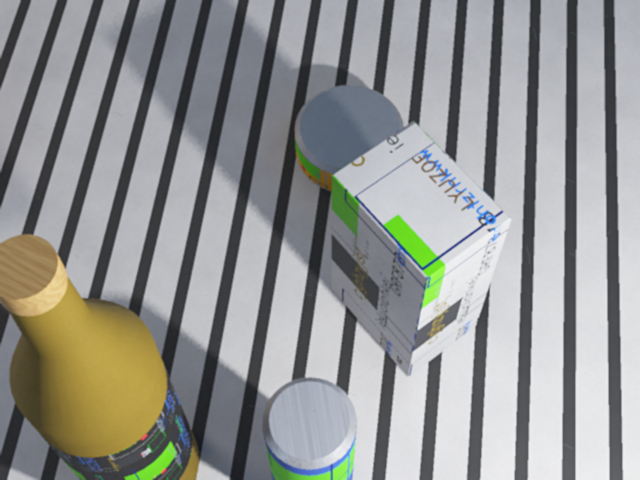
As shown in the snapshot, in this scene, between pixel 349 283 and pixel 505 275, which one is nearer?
pixel 349 283

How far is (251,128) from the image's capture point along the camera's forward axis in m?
0.799

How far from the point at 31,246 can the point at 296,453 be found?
0.663ft

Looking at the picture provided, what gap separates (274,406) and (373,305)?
143 millimetres

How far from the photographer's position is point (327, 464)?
1.760 ft

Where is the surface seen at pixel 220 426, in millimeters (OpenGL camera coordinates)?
(-69, -130, -681)

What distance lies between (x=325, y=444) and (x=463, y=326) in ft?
0.622

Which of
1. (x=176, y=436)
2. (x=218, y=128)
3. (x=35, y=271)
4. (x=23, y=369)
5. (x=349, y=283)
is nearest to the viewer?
(x=35, y=271)

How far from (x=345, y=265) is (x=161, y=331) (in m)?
0.150

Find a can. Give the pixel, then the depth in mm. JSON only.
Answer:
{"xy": [310, 431], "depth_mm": 542}

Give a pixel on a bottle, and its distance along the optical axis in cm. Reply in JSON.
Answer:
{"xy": [90, 375], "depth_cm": 46.6}

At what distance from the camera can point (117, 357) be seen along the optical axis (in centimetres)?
47.6

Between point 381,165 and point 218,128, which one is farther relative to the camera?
point 218,128

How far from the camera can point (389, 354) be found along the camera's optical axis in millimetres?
702

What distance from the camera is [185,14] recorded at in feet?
2.808

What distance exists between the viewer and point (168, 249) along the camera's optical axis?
2.451 ft

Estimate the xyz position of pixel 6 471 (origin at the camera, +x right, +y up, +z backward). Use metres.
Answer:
(-0.214, -0.158, -0.668)

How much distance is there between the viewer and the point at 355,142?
750mm

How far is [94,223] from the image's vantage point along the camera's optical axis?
75.8cm
